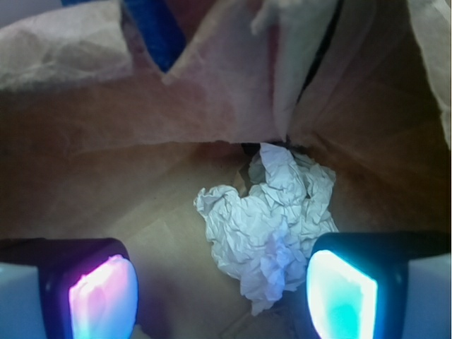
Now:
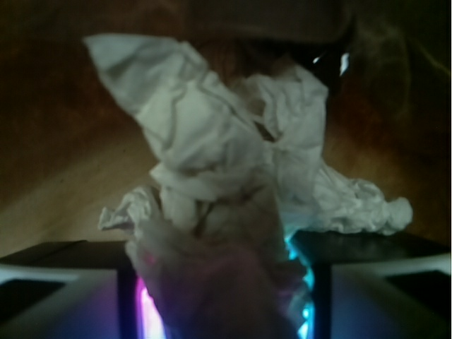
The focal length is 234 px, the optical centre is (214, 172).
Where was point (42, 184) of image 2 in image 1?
[145, 200]
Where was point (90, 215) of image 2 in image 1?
[172, 216]
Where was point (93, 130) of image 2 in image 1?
[171, 168]
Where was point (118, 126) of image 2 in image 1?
[184, 165]
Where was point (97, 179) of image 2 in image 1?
[174, 196]
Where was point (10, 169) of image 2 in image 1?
[127, 192]
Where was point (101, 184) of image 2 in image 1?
[177, 199]
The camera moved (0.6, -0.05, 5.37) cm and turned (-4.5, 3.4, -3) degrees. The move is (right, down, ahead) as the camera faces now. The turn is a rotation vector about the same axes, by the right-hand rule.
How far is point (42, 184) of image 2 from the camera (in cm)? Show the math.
Match in image 1: (145, 200)
Lens distortion: too large to triangulate
Depth by eye ~ 6.4 cm
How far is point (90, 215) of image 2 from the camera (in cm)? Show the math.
Match in image 1: (172, 216)
Lens distortion: small
Without the rotation = (172, 216) rotated by (4.5, -3.4, 3) degrees = (156, 195)
Disparity in x = 156 - 90 = 66 px
Pixels from centre = 156 - 214 = -58 px
Depth = (focal length * move right - pixels from centre * move ahead) / disparity = (234 * 0.6 - (-58) * 5.37) / 66 = (140.4 - (-311.46)) / 66 = 451.86 / 66 = 6.8 cm
